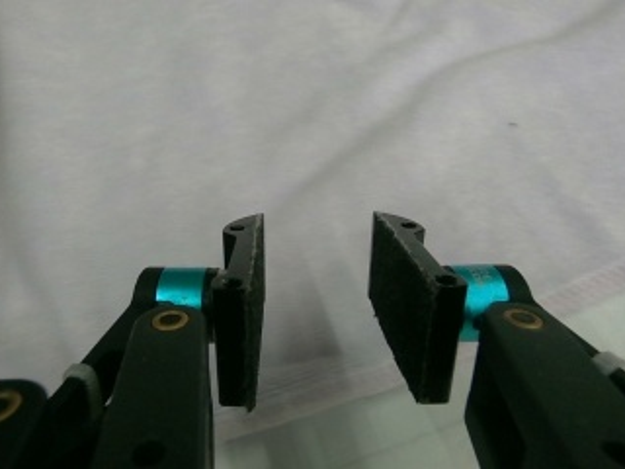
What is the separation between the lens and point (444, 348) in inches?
2.96

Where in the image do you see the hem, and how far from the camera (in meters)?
[604, 280], 0.132 meters

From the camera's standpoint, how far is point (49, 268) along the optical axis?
136 millimetres

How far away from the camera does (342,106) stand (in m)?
0.17

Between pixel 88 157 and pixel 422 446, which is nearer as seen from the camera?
pixel 422 446

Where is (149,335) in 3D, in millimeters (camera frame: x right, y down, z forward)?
(-25, 15, 63)

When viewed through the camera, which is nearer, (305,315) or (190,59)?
(305,315)

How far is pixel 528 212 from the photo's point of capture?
5.63 inches

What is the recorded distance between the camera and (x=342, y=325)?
4.94 inches

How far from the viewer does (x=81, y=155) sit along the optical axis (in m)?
0.16

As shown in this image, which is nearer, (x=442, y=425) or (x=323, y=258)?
(x=442, y=425)

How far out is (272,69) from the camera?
178 millimetres

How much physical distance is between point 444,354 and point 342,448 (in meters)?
0.05

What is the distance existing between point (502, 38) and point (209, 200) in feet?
0.43

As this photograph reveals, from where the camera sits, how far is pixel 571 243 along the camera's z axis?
0.451ft

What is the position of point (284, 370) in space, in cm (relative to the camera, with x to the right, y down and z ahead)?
(-0.8, 3.8, 11.9)

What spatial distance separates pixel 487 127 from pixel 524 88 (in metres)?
0.02

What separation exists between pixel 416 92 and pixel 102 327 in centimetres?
14.1
